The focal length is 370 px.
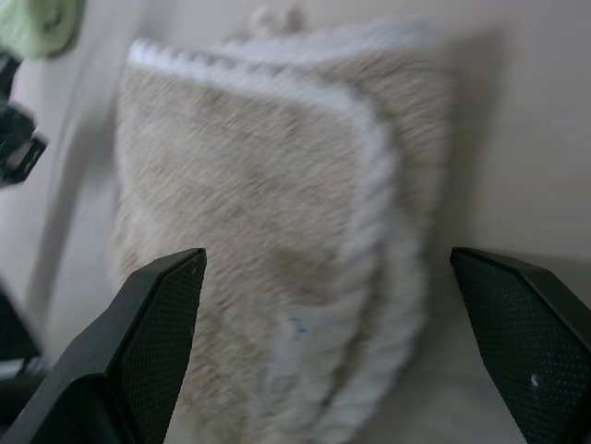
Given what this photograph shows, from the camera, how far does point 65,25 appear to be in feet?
1.14

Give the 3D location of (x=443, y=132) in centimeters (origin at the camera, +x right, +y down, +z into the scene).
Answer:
(3.7, -2.2, 8.9)

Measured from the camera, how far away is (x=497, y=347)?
0.08 m

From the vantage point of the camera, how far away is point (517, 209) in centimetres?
8.6

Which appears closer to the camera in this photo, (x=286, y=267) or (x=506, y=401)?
(x=506, y=401)

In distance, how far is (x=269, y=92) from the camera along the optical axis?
0.375 feet

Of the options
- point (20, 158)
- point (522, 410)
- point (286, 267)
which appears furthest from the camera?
point (20, 158)

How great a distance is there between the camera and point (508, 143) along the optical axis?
0.281 feet

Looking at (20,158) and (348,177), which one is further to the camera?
(20,158)

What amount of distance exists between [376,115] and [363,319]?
0.05 m

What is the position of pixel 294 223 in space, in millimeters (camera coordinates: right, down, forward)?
(1, 0, 105)

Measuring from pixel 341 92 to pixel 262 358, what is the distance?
77 millimetres

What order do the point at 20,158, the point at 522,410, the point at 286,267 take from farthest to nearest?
the point at 20,158 → the point at 286,267 → the point at 522,410

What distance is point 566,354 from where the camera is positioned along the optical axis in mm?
60

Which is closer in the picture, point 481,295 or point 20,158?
point 481,295

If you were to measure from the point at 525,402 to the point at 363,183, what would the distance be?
0.06 metres

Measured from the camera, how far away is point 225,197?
122mm

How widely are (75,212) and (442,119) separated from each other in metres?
0.28

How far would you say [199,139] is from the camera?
134 mm

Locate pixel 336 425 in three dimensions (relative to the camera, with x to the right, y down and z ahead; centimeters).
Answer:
(1.2, 5.2, 9.2)

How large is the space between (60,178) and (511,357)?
34.6cm

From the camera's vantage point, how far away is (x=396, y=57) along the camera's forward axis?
0.298ft

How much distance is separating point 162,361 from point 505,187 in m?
0.09
